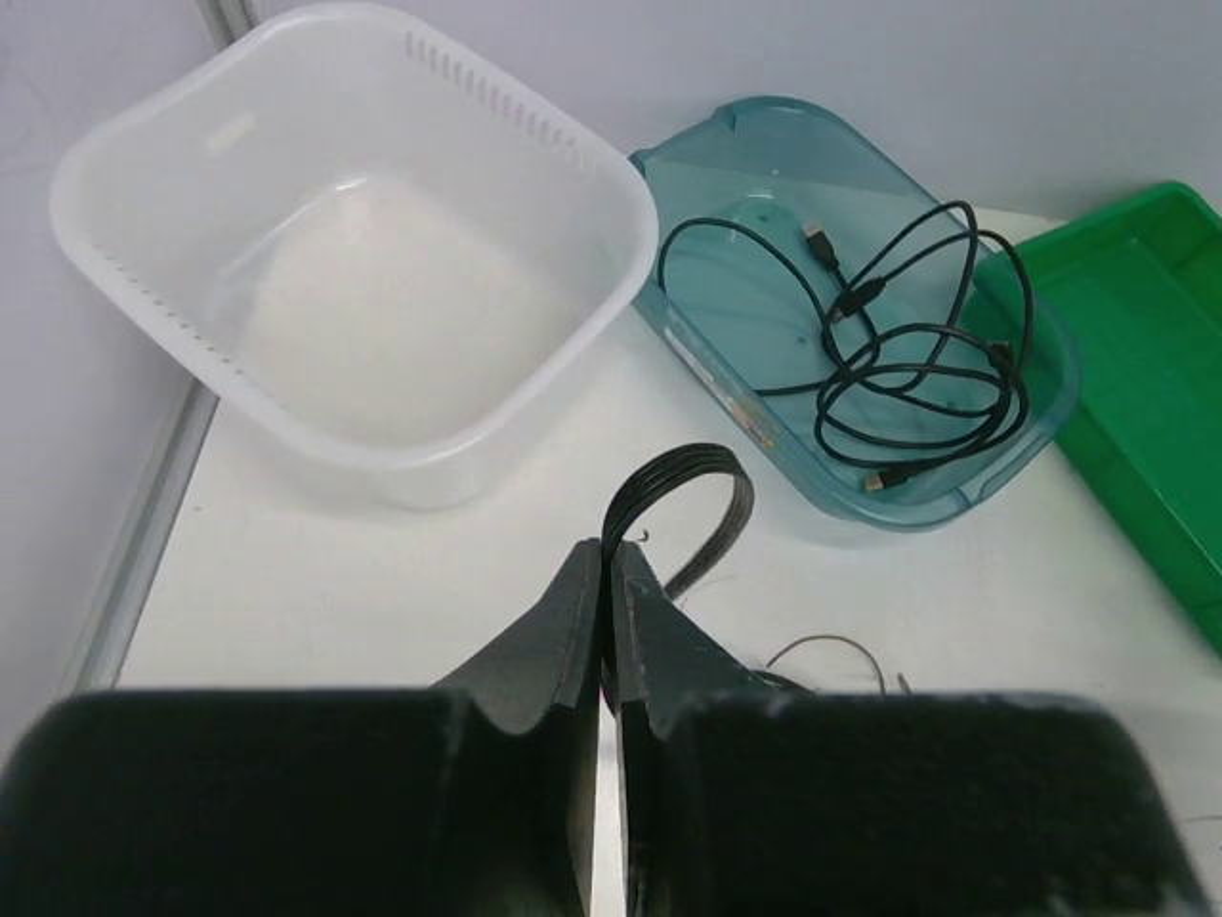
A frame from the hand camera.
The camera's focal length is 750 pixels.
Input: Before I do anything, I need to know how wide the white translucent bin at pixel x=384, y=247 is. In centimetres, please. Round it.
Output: 34 cm
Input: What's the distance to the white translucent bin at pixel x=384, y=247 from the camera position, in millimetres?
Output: 636 mm
